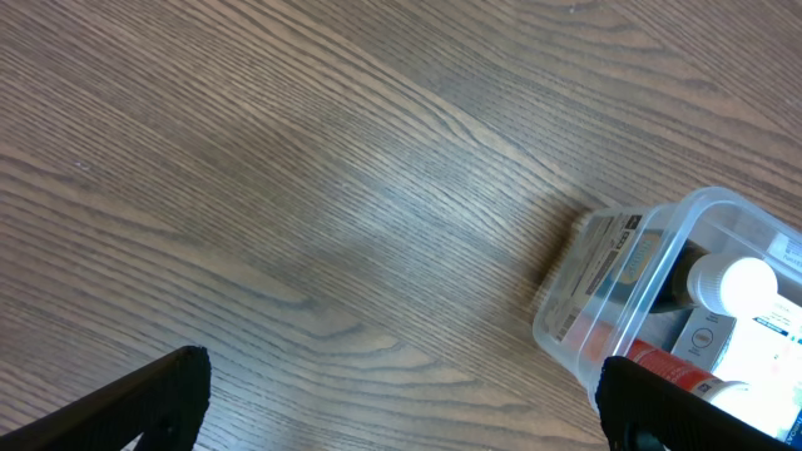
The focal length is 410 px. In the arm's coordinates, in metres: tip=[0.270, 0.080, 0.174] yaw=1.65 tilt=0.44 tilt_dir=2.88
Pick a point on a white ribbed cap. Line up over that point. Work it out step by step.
White ribbed cap: pixel (731, 279)
Going straight down, the gripper lands at: (357, 265)
Error right in the image ≈ 0.166 m
Error up in the image ≈ 0.007 m (measured parallel to the ground, though from here the point appears below the landing spot)
Image right, in the arm's axes = (cos(yaw), sin(yaw)) = (cos(1.65), sin(1.65)) = (-0.079, 0.997)
Image up, in the arm's axes = (-sin(yaw), cos(yaw)) = (-0.997, -0.079)
Move = error right · image right + error up · image up = 0.166 · (-0.079, 0.997) + 0.007 · (-0.997, -0.079) = (-0.020, 0.165) m
Target = tip + move = (0.270, 0.080) + (-0.020, 0.165) = (0.250, 0.245) m
Length of the move = √((-0.020)² + 0.165²) = 0.166 m
Lined up before moving (within 0.02 m)? 0.166 ≥ 0.02, so no
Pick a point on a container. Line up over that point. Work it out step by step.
Container: pixel (599, 290)
Going straight down, the gripper lands at: (357, 265)
Error right in the image ≈ 0.134 m
Error up in the image ≈ -0.007 m
Image right, in the arm's axes = (cos(yaw), sin(yaw)) = (cos(1.65), sin(1.65)) = (-0.079, 0.997)
Image up, in the arm's axes = (-sin(yaw), cos(yaw)) = (-0.997, -0.079)
Move = error right · image right + error up · image up = 0.134 · (-0.079, 0.997) + (-0.007) · (-0.997, -0.079) = (-0.004, 0.134) m
Target = tip + move = (0.270, 0.080) + (-0.004, 0.134) = (0.266, 0.214) m
Length of the move = √((-0.004)² + 0.134²) = 0.134 m
Lined up before moving (within 0.02 m)? 0.134 ≥ 0.02, so no
